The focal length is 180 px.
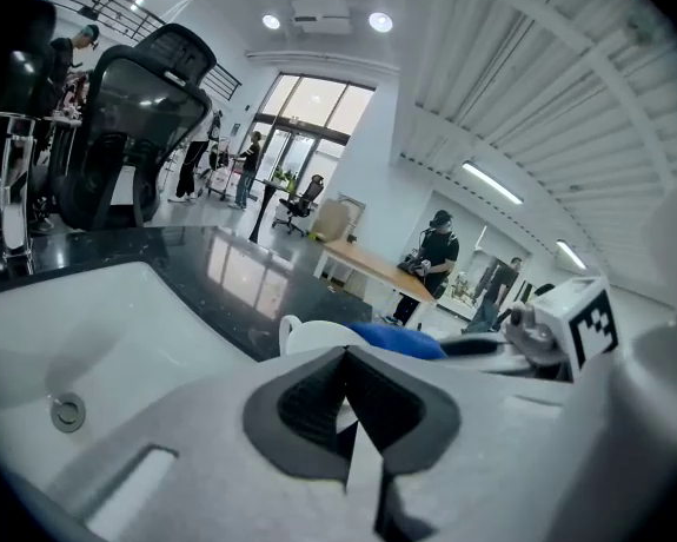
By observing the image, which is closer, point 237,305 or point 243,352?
point 243,352

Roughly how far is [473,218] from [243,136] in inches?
271.42

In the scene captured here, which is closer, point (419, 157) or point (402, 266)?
point (402, 266)

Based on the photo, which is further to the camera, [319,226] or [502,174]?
[319,226]

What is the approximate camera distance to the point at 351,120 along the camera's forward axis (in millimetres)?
3804

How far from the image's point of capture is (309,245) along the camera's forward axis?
3.401 m

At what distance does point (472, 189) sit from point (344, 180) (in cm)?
313.0

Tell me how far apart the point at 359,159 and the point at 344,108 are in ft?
5.641

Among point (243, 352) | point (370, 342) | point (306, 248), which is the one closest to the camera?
point (370, 342)

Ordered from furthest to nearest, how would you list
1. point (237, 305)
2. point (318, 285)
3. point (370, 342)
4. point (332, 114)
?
point (332, 114)
point (318, 285)
point (237, 305)
point (370, 342)

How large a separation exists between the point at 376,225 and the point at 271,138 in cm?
397.0

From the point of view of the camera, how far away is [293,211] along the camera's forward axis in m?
3.209

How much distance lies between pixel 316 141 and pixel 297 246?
3226 mm

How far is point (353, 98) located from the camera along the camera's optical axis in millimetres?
3611

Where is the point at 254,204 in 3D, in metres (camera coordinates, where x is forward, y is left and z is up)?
(4.291, 2.227, 1.744)

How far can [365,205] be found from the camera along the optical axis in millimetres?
4070

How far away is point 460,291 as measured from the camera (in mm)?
4175

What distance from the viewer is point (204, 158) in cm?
383.5

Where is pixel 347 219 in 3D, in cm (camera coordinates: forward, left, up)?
(407.1, -21.8, 121.3)

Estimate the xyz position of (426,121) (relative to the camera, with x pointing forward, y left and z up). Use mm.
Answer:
(1999, -1325, 2256)

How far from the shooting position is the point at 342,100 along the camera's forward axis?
367.7cm

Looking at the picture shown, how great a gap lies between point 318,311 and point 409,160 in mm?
4602

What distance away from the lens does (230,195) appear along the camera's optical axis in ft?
12.053
